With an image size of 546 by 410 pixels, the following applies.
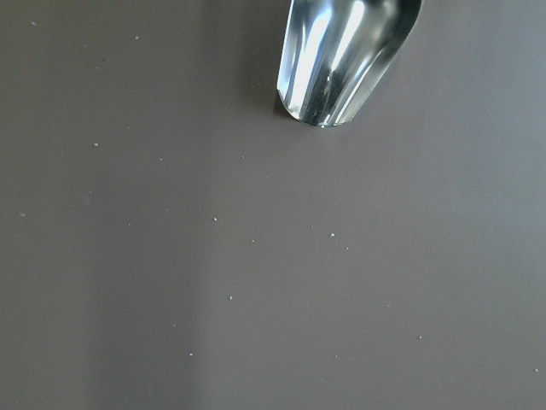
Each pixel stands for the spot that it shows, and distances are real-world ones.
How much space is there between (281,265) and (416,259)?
0.120 metres

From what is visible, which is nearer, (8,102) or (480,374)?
(8,102)

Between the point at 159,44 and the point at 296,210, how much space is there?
0.596 feet

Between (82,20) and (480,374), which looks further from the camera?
(480,374)

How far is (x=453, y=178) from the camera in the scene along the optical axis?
34.7 cm

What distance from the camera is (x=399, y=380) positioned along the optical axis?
0.350 m

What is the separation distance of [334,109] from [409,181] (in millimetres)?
93

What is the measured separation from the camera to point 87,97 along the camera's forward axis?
33.1 centimetres

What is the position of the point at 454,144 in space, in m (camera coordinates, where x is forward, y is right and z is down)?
(0.346, 0.158, -0.052)

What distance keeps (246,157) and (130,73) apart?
120 mm

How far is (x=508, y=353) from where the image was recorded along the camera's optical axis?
0.353 meters

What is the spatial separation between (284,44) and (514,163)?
22.7 centimetres

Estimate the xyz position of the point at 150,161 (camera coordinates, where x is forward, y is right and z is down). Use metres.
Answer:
(0.335, -0.105, -0.035)

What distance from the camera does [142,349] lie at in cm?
33.9

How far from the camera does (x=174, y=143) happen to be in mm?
335

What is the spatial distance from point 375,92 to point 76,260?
293 mm

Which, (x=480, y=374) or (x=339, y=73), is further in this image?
(x=480, y=374)

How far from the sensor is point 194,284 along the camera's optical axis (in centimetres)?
33.9

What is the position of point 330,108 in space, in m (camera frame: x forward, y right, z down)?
(0.321, 0.046, -0.078)

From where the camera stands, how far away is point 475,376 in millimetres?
353

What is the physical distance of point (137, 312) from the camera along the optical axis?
0.338 m
